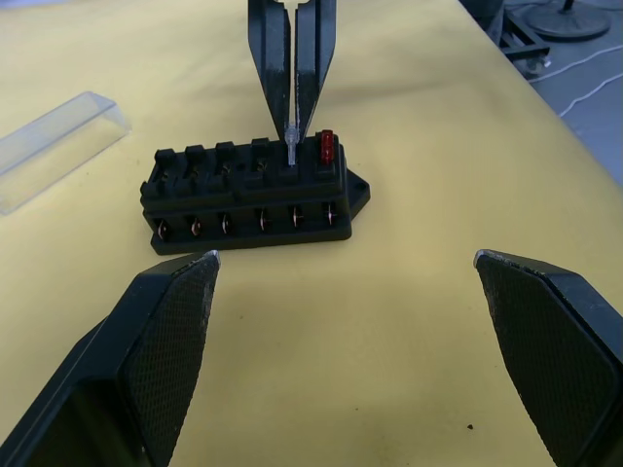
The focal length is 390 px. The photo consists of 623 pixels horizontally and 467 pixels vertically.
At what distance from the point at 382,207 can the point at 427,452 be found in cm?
9.9

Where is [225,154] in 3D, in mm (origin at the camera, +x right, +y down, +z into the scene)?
(-38, -33, 170)

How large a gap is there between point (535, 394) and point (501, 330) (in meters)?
0.017

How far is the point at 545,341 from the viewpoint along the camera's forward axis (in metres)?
0.072

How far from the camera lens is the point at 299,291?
0.489 ft

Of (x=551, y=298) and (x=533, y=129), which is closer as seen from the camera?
(x=551, y=298)

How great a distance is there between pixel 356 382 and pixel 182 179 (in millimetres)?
108

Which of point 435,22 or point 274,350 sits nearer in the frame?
point 274,350

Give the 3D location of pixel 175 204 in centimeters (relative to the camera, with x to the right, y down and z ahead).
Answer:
(-5.8, -1.1, 16.3)

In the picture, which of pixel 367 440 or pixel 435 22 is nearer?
pixel 367 440

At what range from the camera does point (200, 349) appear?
0.087 meters

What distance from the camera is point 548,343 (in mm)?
71

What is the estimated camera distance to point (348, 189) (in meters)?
0.176

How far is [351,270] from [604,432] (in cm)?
10.0

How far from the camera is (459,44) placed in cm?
26.6

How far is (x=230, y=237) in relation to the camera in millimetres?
168

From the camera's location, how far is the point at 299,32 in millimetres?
153

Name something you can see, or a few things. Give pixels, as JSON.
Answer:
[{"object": "clear cover", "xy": [54, 149]}]
